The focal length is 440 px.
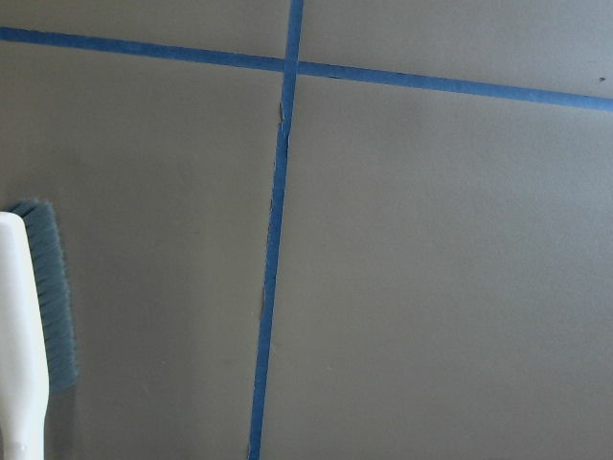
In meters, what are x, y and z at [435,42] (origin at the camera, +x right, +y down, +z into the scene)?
(0.102, -0.149, 0.355)

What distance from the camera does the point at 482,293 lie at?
379mm

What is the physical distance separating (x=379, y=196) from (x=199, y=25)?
19.5cm

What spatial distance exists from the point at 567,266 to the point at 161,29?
15.24 inches

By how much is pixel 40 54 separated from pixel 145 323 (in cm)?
22.3

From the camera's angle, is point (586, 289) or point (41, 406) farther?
point (586, 289)

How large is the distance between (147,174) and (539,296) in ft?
1.130

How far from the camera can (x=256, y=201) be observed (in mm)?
358

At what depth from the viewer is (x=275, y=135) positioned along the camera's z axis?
35.3 centimetres

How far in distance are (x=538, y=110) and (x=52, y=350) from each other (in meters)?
0.440

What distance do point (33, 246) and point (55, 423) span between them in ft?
0.485

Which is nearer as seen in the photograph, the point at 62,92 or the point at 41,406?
the point at 41,406

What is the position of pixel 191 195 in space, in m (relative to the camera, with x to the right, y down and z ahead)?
(-0.093, -0.026, 0.353)

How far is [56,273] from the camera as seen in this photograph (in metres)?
0.347

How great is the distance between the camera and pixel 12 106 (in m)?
0.337

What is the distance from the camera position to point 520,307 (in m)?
0.383

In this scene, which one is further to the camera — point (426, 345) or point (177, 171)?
point (426, 345)

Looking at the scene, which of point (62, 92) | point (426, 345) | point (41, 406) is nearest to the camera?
point (41, 406)

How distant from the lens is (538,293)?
1.256ft

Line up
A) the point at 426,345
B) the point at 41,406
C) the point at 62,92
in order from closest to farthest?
the point at 41,406
the point at 62,92
the point at 426,345

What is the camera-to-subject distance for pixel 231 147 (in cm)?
35.2

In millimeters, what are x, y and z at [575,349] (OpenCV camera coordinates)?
(236, 107, 390)

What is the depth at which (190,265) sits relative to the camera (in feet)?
1.178
